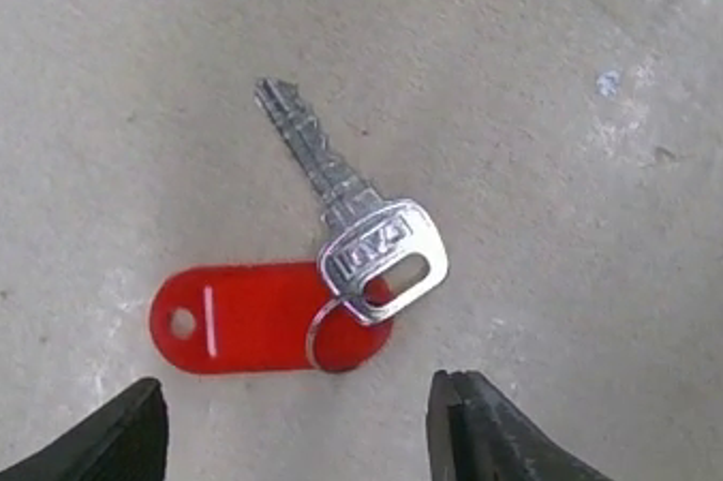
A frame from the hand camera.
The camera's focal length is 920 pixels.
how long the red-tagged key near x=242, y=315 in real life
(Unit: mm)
It comes to about 40 mm.

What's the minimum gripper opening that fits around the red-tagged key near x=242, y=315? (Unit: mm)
Something like 21 mm.

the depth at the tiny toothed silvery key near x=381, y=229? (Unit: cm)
It's roughly 18.5 cm from the lens.

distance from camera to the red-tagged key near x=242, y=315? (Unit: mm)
Roughly 183 mm from the viewpoint.

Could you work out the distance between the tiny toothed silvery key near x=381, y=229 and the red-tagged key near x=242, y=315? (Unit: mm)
Best guess: 33 mm.

